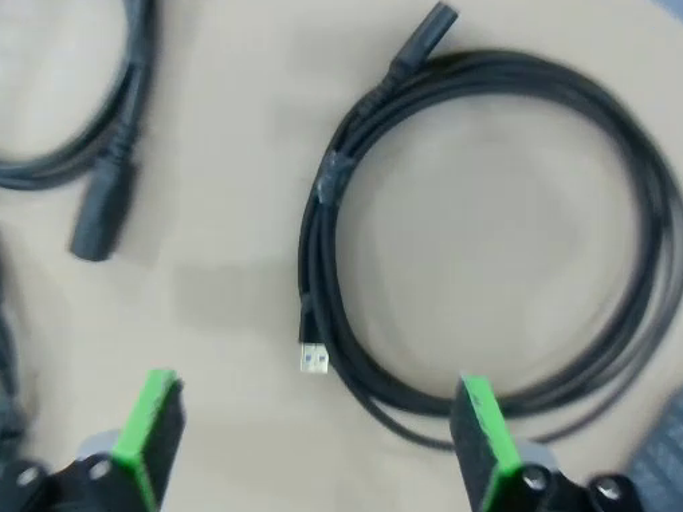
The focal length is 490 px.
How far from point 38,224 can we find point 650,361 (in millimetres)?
318

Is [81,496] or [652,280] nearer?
[81,496]

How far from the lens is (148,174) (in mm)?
206

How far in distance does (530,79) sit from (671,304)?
13.3 cm

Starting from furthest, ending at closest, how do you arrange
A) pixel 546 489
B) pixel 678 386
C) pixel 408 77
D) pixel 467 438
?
pixel 678 386
pixel 408 77
pixel 467 438
pixel 546 489

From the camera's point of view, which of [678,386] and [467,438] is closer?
[467,438]

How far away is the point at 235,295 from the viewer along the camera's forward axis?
214 mm

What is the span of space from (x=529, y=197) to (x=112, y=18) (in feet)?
0.682

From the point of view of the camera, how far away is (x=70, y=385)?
0.231 metres

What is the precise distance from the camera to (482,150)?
0.196 metres

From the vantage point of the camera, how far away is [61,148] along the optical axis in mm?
205

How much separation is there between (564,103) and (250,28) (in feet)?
0.448

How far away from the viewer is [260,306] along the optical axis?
214 mm

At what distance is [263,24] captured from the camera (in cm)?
19.0

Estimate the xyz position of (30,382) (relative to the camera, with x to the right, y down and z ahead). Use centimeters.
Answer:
(-17.8, 7.2, 23.3)

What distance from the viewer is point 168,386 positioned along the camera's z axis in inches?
4.98

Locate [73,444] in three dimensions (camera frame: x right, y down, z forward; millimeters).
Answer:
(-156, 109, 239)

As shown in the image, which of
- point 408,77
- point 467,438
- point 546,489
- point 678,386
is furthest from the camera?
point 678,386

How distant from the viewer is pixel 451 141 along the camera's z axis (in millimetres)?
196

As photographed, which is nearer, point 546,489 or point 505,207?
point 546,489

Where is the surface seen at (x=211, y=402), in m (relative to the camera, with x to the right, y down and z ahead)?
(-0.064, 0.072, 0.226)

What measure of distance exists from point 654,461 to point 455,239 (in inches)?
6.46

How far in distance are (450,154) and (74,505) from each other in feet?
0.592
